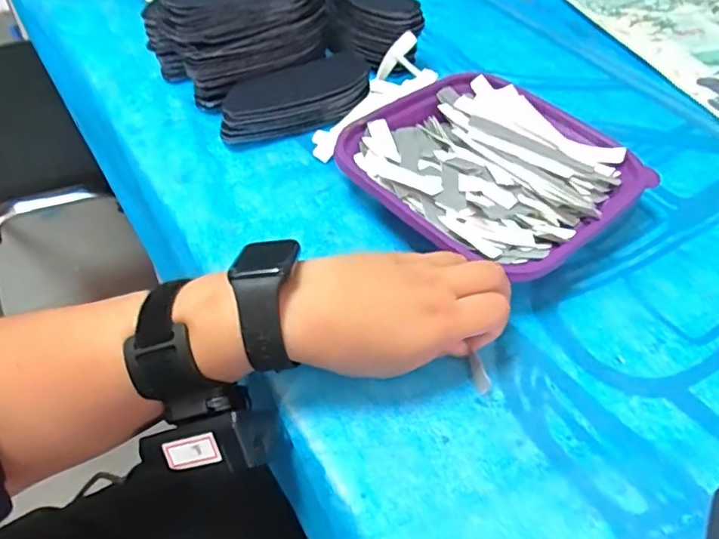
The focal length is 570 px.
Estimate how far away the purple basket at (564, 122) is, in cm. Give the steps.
Endpoints: (334, 156), (659, 182)
Physical size ≈ 24.9 cm
Apparent size = √((659 - 334)² + (182 - 156)²) = 326 px
Depth = focal length · physical size / apparent size = 570 · 24.9 / 326 = 43.5 cm
